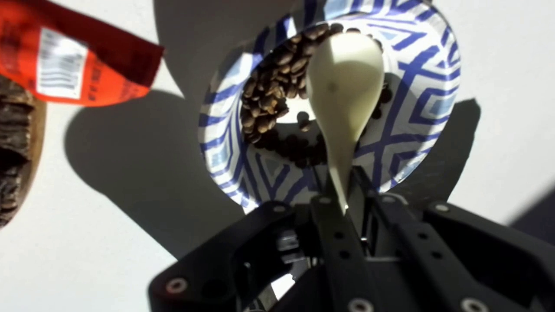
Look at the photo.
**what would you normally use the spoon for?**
scooping or stirring food

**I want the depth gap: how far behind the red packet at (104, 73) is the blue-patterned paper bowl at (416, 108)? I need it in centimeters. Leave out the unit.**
9.0

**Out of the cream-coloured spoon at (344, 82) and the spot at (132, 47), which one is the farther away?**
cream-coloured spoon at (344, 82)

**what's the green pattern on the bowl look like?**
it's blue, not green, with geometric lines

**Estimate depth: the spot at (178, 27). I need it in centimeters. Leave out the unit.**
15.3

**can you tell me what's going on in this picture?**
a black gripper is holding a pale spoon over a blue and white patterned bowl with small brown beans in it, with a red packet off to the side.

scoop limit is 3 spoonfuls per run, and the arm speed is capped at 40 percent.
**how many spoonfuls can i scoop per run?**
you can scoop up to 3 spoonfuls per run.

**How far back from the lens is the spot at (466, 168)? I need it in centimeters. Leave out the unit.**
30.2

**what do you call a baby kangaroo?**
a joey

